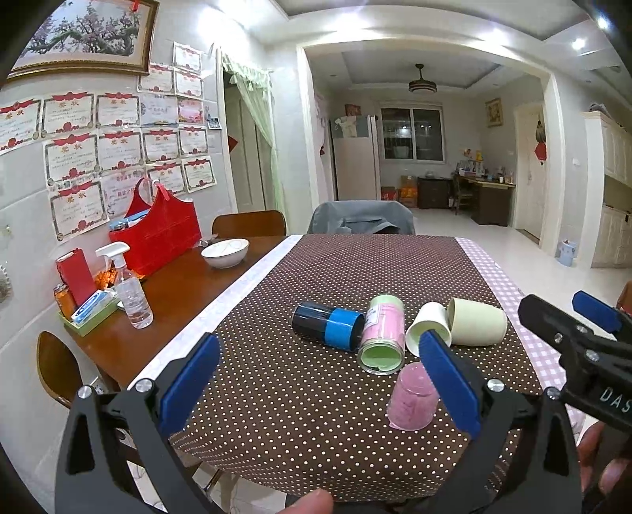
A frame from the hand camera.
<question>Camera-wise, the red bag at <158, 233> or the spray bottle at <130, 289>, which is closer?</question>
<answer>spray bottle</answer>
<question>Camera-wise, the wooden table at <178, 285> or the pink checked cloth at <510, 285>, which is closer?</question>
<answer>pink checked cloth</answer>
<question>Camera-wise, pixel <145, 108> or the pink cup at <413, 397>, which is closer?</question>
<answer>pink cup at <413, 397></answer>
